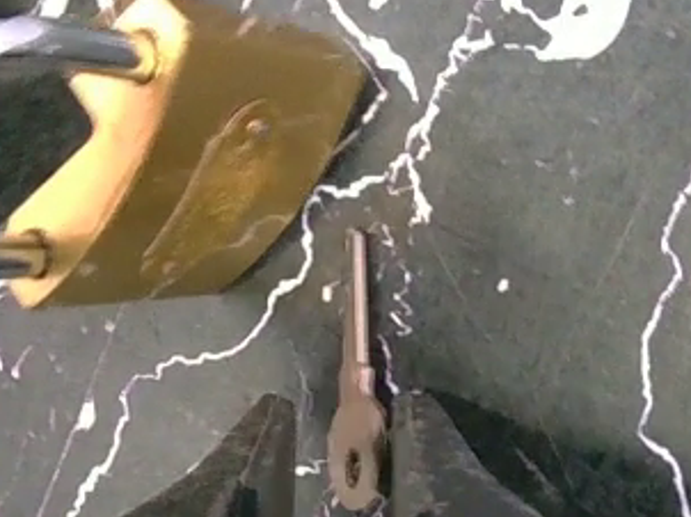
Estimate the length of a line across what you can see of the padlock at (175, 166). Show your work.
Actual size ≈ 4.6 cm
Edge pixels: (108, 301), (249, 19)
Size in pixels = √((249 - 108)² + (301 - 19)²) = 315 px
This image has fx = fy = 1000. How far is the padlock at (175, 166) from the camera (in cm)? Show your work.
Depth = focal length × actual size / size in pixels = 1000 × 4.6 / 315 = 14.6 cm
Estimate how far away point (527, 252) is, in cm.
14.7
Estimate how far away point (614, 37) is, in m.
0.143
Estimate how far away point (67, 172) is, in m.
0.131
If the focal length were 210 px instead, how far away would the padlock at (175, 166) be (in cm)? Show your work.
Depth = focal length × actual size / size in pixels = 210 × 4.6 / 315 = 3.1 cm
